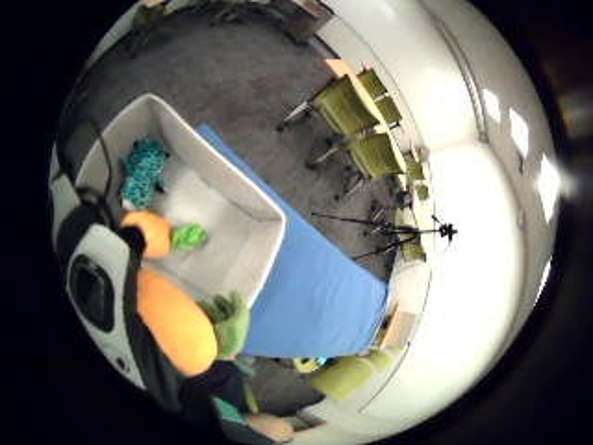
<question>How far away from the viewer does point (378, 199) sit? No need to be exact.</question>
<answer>175 cm.</answer>
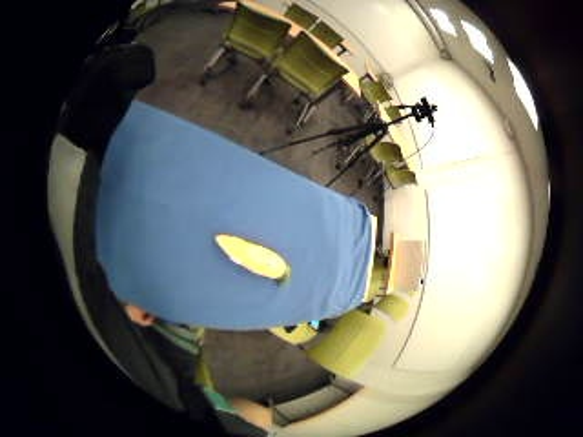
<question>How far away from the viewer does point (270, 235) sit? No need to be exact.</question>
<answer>35 cm.</answer>
